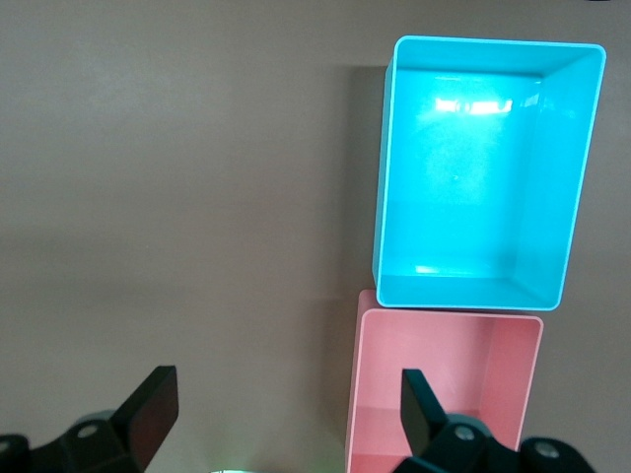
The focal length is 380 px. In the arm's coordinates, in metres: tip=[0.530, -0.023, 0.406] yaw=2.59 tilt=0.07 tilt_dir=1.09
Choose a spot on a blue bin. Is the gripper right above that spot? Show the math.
Blue bin: at (385, 197)
Where the gripper would land: (306, 226)
Gap right in the image ≈ 0.097 m
Gap up in the image ≈ 0.050 m
Image right, in the arm's axes = (cos(yaw), sin(yaw)) = (cos(2.59), sin(2.59)) = (-0.852, 0.524)
Image up, in the arm's axes = (-sin(yaw), cos(yaw)) = (-0.524, -0.852)
Move = gap right * image right + gap up * image up = 0.097 * (-0.852, 0.524) + 0.050 * (-0.524, -0.852) = (-0.109, 0.008) m
Target = tip + move = (0.530, -0.023) + (-0.109, 0.008) = (0.421, -0.015) m
Distance to move = sqrt((-0.109)^2 + 0.008^2) = 0.109 m
Lined up (within 0.02 m)? 0.109 >= 0.02, so no
